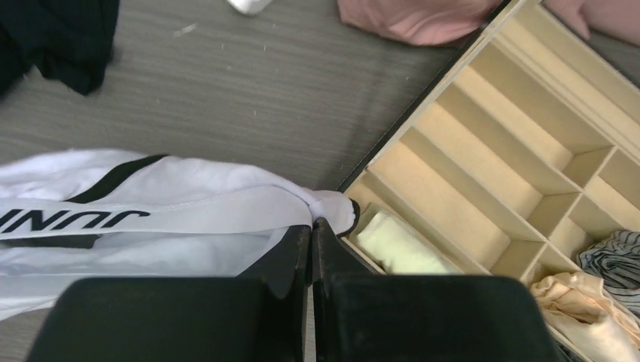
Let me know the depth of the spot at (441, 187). It's about 0.326 metres away.
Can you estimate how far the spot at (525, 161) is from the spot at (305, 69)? About 0.235 metres, straight-line.
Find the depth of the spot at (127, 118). That's 0.317 metres.
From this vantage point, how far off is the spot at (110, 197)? 0.165 metres, roughly.
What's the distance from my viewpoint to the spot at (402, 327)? About 0.031 metres.
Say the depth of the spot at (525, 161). Estimated at 0.312 metres.
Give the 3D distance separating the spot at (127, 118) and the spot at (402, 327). approx 0.354 metres
